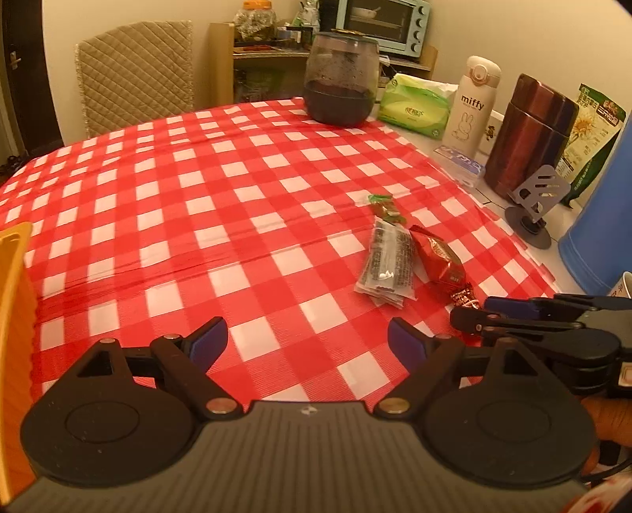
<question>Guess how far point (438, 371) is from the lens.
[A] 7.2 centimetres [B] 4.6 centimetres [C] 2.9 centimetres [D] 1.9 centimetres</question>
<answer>[A]</answer>
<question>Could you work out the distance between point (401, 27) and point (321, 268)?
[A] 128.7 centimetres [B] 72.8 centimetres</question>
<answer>[A]</answer>
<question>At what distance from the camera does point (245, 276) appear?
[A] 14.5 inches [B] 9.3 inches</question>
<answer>[B]</answer>
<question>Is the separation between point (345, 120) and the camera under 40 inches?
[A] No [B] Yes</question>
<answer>[B]</answer>
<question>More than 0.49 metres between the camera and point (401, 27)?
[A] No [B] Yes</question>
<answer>[B]</answer>
